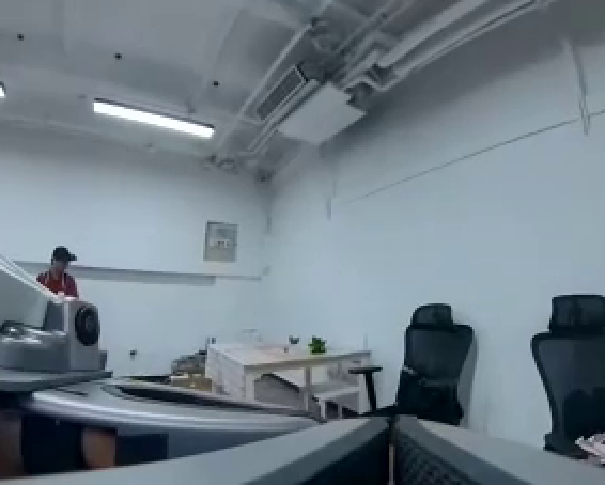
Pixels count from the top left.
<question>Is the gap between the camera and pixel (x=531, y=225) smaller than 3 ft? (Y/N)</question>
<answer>N</answer>
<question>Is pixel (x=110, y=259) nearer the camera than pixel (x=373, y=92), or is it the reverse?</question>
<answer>pixel (x=373, y=92)</answer>
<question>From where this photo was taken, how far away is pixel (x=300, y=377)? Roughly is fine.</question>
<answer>12 ft</answer>
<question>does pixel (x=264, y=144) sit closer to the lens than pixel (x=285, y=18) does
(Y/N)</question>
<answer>N</answer>
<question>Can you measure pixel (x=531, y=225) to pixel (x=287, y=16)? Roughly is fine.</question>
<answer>8 ft</answer>
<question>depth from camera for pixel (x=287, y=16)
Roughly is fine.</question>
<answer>8 ft</answer>
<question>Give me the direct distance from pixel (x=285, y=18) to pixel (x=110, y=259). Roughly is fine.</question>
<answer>11 ft</answer>
